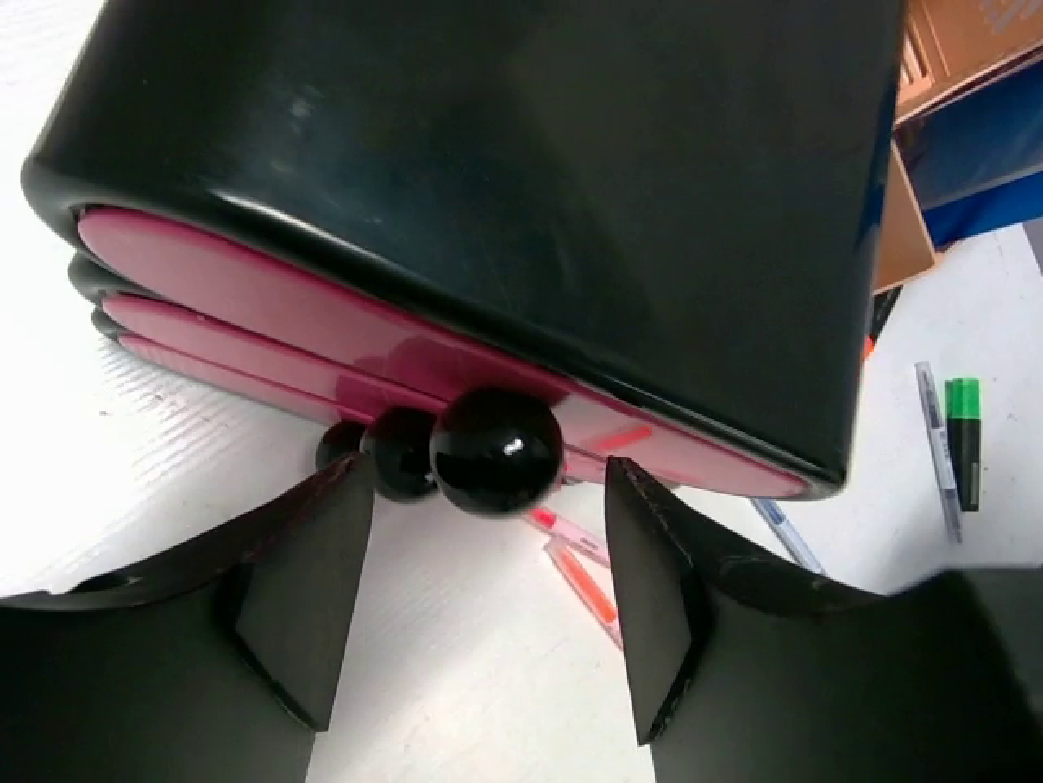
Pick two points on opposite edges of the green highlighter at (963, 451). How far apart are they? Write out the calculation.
True size ≈ 10.4 cm
Edges: (963, 379), (963, 511)
Size in the image = 511 - 379 = 132 px
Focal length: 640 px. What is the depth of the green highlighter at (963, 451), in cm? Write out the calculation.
Depth = focal length × true size / size in the image = 640 × 10.4 / 132 = 50.4 cm
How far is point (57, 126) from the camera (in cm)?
10.4
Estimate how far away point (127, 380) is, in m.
0.243
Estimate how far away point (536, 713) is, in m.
0.314
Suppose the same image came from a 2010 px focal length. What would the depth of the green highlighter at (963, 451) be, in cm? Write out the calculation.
Depth = focal length × true size / size in the image = 2010 × 10.4 / 132 = 158.4 cm
